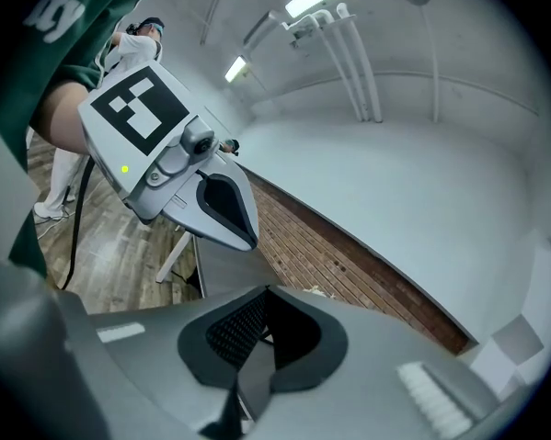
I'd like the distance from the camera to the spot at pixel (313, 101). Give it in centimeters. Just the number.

199

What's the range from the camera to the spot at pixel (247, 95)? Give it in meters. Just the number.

3.14

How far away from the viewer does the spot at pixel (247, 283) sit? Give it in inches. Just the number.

30

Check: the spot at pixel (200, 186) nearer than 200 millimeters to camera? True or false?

True

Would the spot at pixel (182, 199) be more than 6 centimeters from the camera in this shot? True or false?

True

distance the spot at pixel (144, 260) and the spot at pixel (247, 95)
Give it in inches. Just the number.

178

